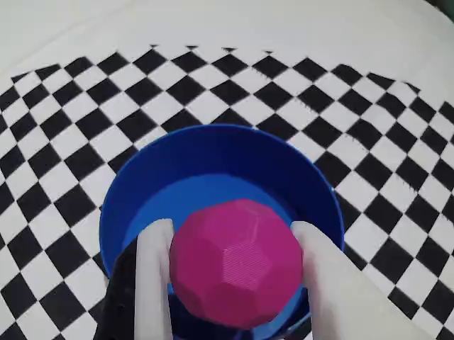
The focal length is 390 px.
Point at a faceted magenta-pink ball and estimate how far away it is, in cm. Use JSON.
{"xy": [237, 255], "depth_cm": 9.1}
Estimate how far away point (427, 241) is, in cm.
20.1
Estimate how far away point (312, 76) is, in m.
0.265
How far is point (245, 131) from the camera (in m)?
0.181
